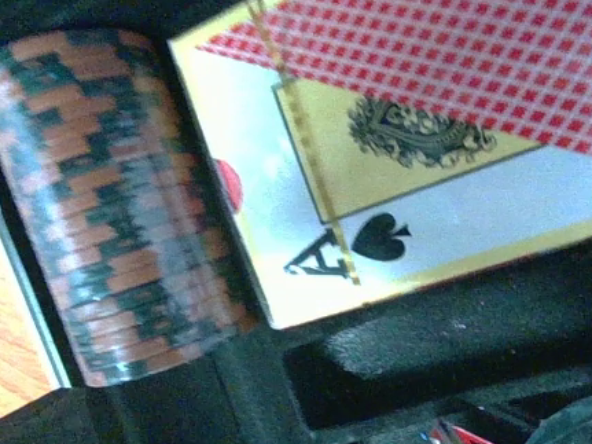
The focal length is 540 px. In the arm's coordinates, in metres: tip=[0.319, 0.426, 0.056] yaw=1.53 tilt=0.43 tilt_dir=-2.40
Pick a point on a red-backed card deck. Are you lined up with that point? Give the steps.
Red-backed card deck: at (492, 87)
Spot straight below the gripper: (391, 349)
Offset right in the image ≈ 0.023 m
Offset up in the image ≈ 0.058 m
Image right, in the arm's axes = (cos(yaw), sin(yaw)) = (cos(1.53), sin(1.53)) = (0.041, 0.999)
Image up, in the arm's axes = (-sin(yaw), cos(yaw)) = (-0.999, 0.041)
Move = offset right · image right + offset up · image up = 0.023 · (0.041, 0.999) + 0.058 · (-0.999, 0.041) = (-0.057, 0.025) m
New position = tip + move = (0.319, 0.426) + (-0.057, 0.025) = (0.262, 0.451) m
Length of the move = √((-0.057)² + 0.025²) = 0.062 m
Lined up (within 0.02 m)? 0.062 ≥ 0.02, so no
